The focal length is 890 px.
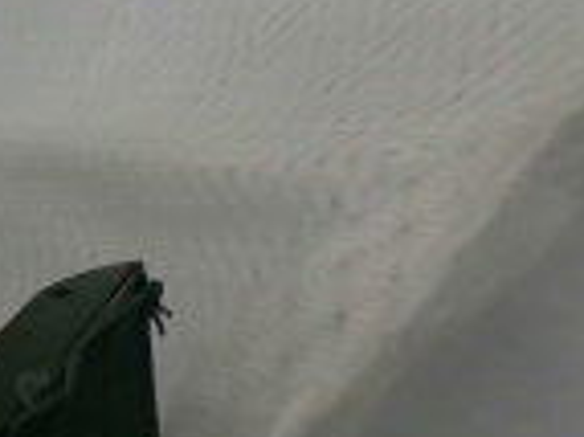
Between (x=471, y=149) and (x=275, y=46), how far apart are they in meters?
0.07

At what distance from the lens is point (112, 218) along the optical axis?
22.9cm

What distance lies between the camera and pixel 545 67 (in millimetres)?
184

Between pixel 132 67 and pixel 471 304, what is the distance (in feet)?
0.42

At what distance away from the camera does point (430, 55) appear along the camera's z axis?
7.94 inches

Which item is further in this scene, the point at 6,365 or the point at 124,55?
the point at 124,55

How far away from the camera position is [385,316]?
0.568 ft

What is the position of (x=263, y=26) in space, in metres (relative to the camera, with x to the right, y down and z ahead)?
(-0.007, -0.049, 0.234)

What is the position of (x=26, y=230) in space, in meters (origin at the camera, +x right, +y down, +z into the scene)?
(-0.070, 0.004, 0.246)

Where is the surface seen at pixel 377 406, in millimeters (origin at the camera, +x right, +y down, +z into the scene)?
(17, 37, 172)

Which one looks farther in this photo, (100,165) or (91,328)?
(100,165)

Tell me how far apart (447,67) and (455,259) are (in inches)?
1.94

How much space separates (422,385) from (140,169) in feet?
0.33

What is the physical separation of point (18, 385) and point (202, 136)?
0.15m

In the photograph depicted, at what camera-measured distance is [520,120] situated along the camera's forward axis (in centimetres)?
17.6

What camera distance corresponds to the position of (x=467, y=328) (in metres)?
0.17

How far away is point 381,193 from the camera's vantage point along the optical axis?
0.18 metres

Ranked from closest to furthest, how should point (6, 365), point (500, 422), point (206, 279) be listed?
point (6, 365) < point (500, 422) < point (206, 279)

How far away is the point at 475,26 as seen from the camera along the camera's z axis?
0.652 ft

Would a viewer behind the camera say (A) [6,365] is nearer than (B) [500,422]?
Yes

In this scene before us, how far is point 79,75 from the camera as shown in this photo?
0.26 m

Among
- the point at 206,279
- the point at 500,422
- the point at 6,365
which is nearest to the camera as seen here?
the point at 6,365

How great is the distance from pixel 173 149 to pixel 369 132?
0.06m
